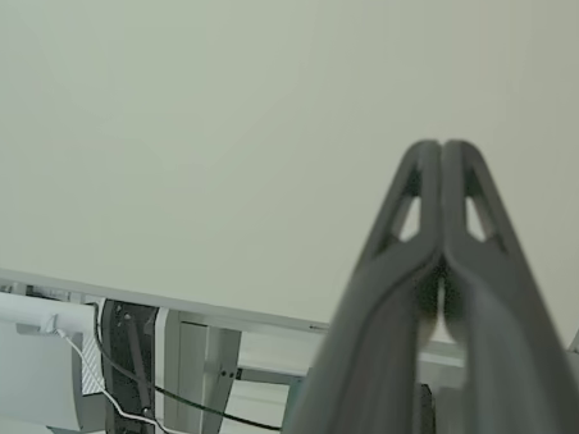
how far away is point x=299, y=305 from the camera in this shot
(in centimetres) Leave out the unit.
105
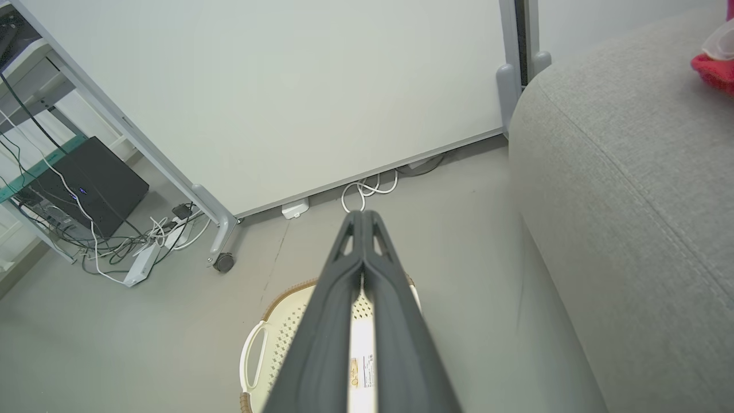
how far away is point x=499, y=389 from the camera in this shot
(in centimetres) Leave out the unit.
44
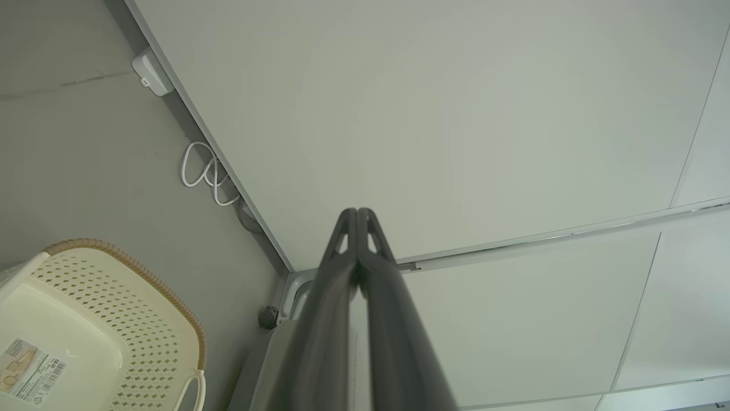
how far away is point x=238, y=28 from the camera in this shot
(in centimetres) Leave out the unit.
58
